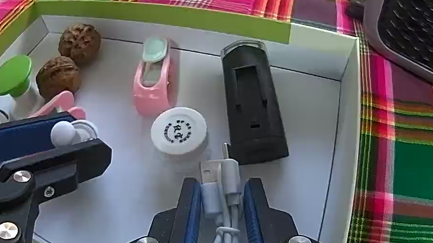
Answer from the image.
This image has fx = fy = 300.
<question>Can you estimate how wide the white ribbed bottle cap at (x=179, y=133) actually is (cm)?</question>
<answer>2.7 centimetres.</answer>
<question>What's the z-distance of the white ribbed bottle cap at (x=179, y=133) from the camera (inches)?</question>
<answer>5.2 inches.</answer>
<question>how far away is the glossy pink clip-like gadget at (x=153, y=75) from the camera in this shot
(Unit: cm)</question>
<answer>15.5 centimetres.</answer>
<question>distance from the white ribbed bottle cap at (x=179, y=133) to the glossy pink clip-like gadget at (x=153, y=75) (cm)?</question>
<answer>4.1 centimetres.</answer>
